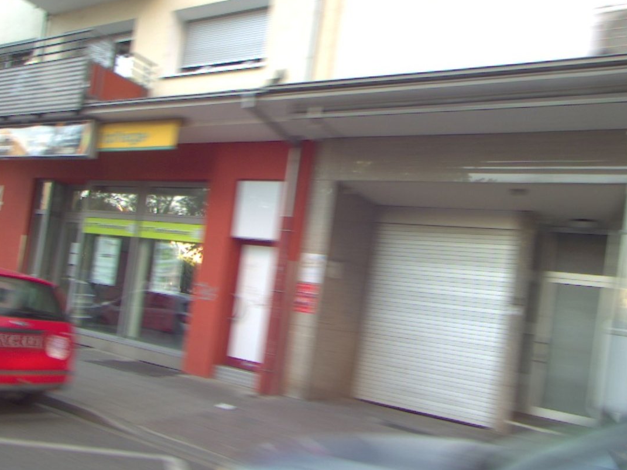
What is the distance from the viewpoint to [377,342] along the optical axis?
31.8 ft

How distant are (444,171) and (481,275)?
1954 mm

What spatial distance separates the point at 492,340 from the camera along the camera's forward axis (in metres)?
8.66

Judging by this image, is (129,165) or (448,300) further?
(129,165)

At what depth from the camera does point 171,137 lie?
920cm

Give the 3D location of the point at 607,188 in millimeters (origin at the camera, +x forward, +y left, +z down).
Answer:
(6938, -3540, -528)

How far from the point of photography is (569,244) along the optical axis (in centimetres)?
936

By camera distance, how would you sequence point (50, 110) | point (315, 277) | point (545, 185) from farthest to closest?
point (50, 110), point (315, 277), point (545, 185)

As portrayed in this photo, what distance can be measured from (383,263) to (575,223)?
10.1 feet

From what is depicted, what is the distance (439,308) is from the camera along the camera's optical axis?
30.2 feet

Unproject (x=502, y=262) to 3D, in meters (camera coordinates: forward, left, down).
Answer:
(8.78, -2.90, 0.41)

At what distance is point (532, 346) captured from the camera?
9.32m

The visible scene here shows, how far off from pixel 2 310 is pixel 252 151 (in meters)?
4.64

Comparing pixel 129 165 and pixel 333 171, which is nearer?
pixel 333 171

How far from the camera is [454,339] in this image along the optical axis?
29.4ft

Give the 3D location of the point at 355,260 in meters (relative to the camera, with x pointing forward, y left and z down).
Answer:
(9.45, -0.69, 0.40)

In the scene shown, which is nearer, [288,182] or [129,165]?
[288,182]

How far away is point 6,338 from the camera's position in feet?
18.1

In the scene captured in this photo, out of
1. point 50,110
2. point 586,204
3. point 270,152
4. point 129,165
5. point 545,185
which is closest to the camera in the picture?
point 545,185

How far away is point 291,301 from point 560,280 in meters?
4.41

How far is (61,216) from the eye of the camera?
12.8 metres

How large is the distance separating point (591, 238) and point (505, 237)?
155 centimetres

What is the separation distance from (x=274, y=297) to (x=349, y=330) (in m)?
1.56
